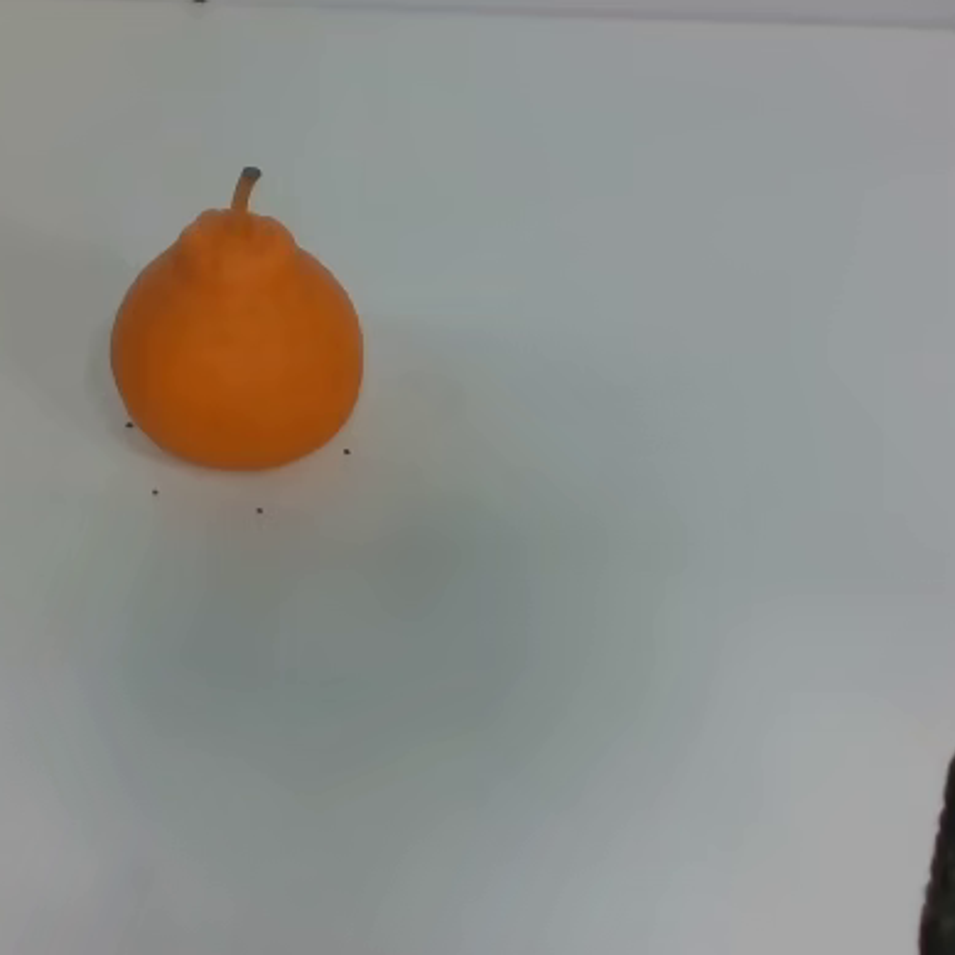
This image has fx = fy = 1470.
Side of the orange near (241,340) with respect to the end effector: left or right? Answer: left
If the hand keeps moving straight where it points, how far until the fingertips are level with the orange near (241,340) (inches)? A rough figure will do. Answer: 13
